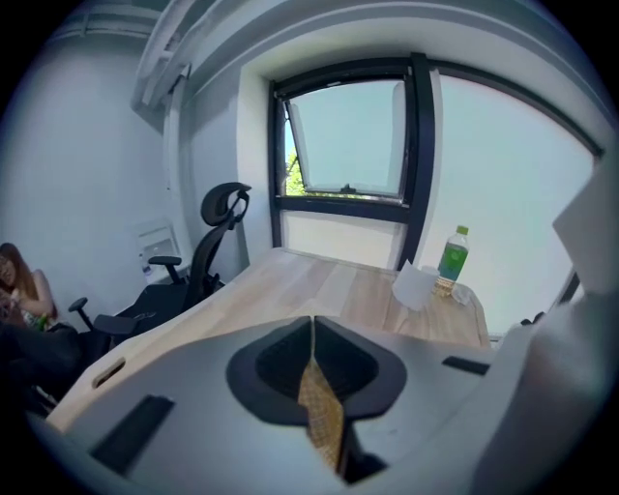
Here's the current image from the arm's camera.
Prompt: i need the depth for the surface at 389,152
[centimetres] Return JSON.
Response: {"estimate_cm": 76.1}

Prompt: When you look at this photo, can you tell me which of the two, the surface at 212,167 or the surface at 227,220, is positioned farther away from the camera that took it? Return JSON.
Response: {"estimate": "surface at 212,167"}

Prompt: Taking the surface at 226,175 as the reference, how far behind it is the surface at 181,175 in depth (centimetres)? Return JSON.
Response: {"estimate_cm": 11.9}

Prompt: Tell me how far into the scene the surface at 381,173 sits, measured from the camera. [centimetres] Return JSON.
Response: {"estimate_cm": 86.7}

